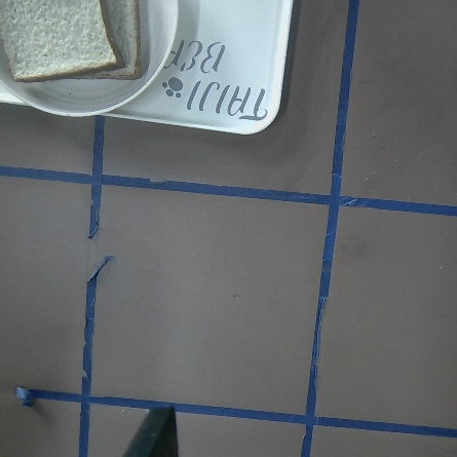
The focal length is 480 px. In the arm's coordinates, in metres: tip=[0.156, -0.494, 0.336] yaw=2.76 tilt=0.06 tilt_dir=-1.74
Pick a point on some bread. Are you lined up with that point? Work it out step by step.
Bread: at (53, 36)
Where the gripper would land: (300, 280)
Gap right in the picture ≈ -0.222 m
Gap up in the picture ≈ 0.237 m
Picture right, in the arm's axes = (cos(yaw), sin(yaw)) = (cos(2.76), sin(2.76)) = (-0.928, 0.372)
Picture up, in the arm's axes = (-sin(yaw), cos(yaw)) = (-0.372, -0.928)
Move = gap right × picture right + gap up × picture up = -0.222 × (-0.928, 0.372) + 0.237 × (-0.372, -0.928) = (0.118, -0.303) m
Target = tip + move = (0.156, -0.494) + (0.118, -0.303) = (0.274, -0.797) m
Distance to move = √(0.118² + (-0.303)²) = 0.325 m
Lined up (within 0.02 m)? 0.325 ≥ 0.02, so no
